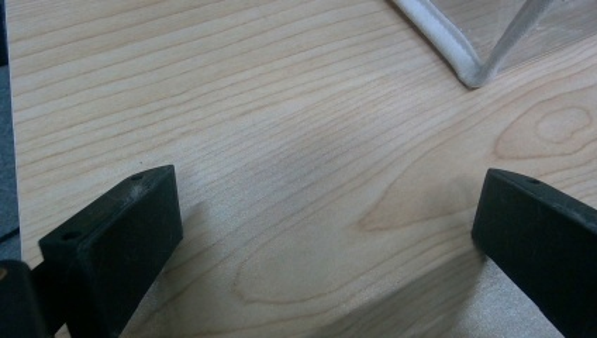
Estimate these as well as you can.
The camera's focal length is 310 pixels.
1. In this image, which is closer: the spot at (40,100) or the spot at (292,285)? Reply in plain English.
The spot at (292,285).
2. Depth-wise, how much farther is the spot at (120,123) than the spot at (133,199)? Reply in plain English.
2.0 in farther.
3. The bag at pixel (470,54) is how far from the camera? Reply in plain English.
About 5.2 in.
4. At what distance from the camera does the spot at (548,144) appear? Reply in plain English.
The spot at (548,144) sits about 4.5 in away.
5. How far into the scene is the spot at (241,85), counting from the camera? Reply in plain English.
About 5.0 in.
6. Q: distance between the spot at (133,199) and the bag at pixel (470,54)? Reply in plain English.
It's about 5.5 in.
